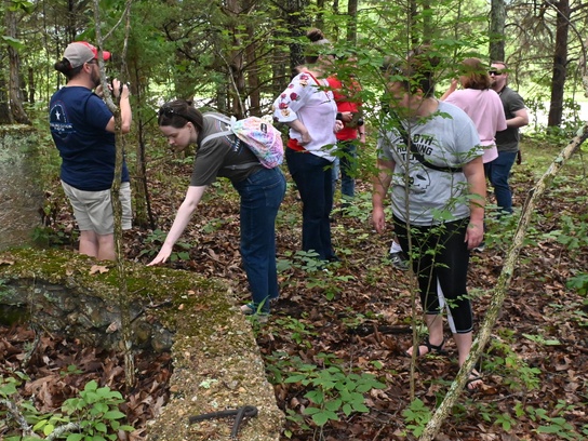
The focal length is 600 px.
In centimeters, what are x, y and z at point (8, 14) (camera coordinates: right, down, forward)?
(-322, -231, 655)

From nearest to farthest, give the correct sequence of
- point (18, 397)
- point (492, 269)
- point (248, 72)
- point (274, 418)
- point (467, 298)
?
1. point (274, 418)
2. point (18, 397)
3. point (467, 298)
4. point (492, 269)
5. point (248, 72)

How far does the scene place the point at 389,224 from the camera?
6.87 metres

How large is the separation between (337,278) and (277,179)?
1.63 meters

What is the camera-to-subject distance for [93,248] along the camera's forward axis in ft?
16.3

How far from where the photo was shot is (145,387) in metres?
3.47

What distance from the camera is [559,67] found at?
13692 millimetres

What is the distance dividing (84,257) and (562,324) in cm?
393

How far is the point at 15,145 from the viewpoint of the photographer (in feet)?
18.8

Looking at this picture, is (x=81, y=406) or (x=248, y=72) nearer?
(x=81, y=406)

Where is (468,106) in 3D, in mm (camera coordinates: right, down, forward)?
(1676, -1100, 5876)

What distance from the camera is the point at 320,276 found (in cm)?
558

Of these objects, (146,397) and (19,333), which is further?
(19,333)

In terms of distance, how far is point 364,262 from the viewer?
6150 mm

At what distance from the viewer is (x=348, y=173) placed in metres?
3.69

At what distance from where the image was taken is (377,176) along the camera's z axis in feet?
12.4

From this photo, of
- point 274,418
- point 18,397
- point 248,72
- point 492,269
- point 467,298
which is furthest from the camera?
point 248,72

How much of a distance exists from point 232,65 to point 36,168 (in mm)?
3131

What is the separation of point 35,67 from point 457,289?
1112 cm

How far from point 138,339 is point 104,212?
130 cm

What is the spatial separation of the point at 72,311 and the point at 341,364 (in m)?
1.93

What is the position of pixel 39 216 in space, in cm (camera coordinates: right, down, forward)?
(-264, -4, 603)

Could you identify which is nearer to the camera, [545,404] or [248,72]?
[545,404]
